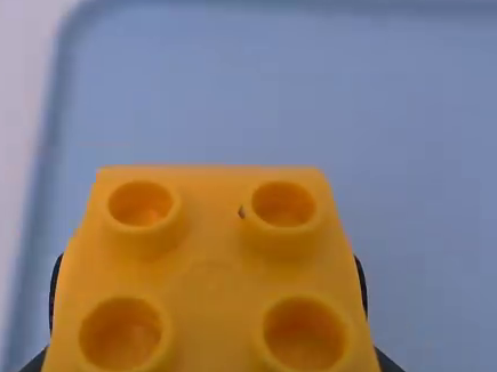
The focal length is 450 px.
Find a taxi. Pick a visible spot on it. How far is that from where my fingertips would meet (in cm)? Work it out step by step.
Where the fingertips would meet: at (210, 370), depth ~ 9.5 cm
Taxi: at (213, 259), depth ~ 6.9 cm
Forward = object depth - fingertip depth = 6.9 - 9.5 = -2.6 cm
Right of the fingertips ~ 0.0 cm
Down from the fingertips ~ -2.7 cm
Straight-line distance = sqrt(forward**2 + right**2 + down**2) = sqrt((-2.6)**2 + 0.0**2 + (-2.7)**2) = 3.7 cm
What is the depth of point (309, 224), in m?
0.069
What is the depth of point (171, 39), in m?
0.215
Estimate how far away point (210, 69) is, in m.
0.210
